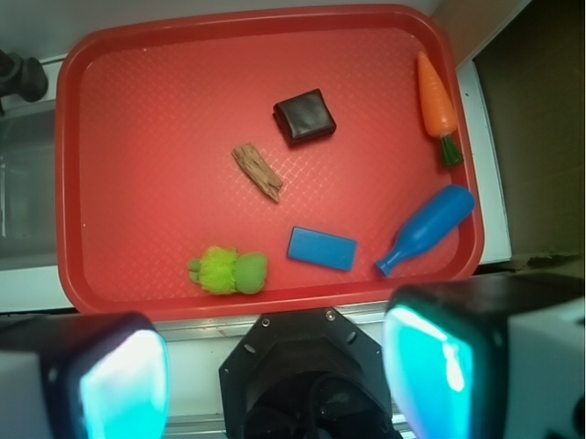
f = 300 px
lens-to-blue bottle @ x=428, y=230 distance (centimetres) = 28.9
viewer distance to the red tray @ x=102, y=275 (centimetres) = 30.1
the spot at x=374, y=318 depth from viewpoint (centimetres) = 29.6
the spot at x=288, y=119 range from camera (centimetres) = 29.7
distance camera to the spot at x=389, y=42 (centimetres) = 32.8
